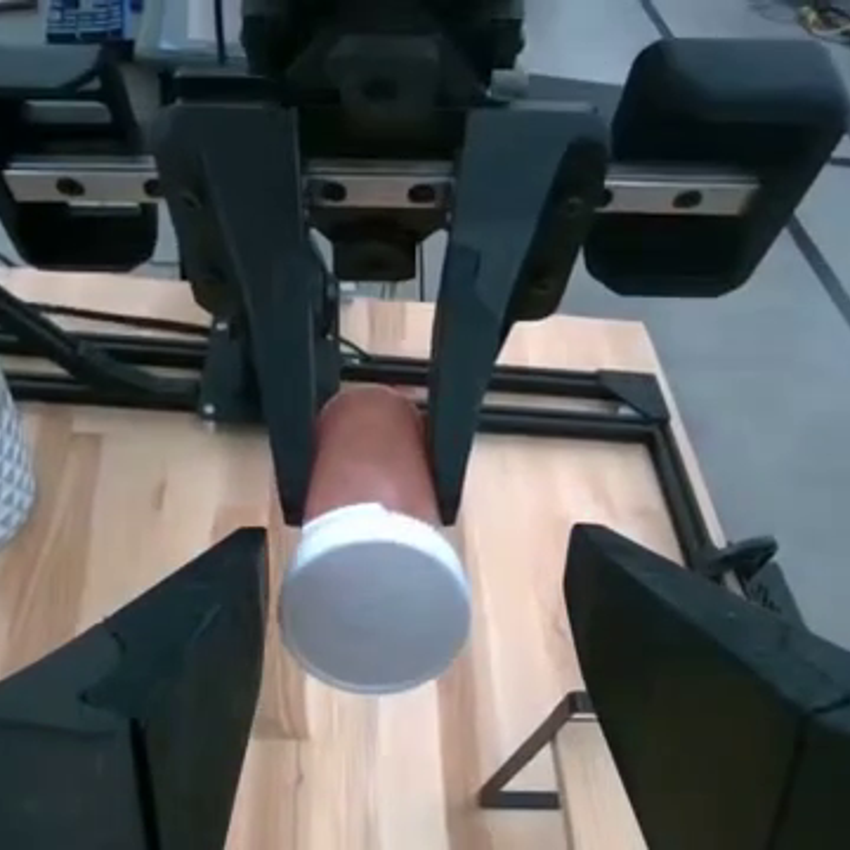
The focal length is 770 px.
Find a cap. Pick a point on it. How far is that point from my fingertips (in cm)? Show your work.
Where the fingertips would meet: pixel (426, 561), depth ≈ 10.9 cm
Cap: pixel (374, 605), depth ≈ 10.8 cm
Ahead = object depth − fingertip depth = 10.8 − 10.9 = -0.1 cm
Right of the fingertips ≈ -0.7 cm
Down from the fingertips ≈ 0.6 cm
Distance = √(ahead² + right² + down²) = √((-0.1)² + (-0.7)² + 0.6²) = 0.9 cm
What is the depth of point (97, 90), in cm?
15.9
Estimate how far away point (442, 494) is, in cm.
13.4
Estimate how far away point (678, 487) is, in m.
0.716
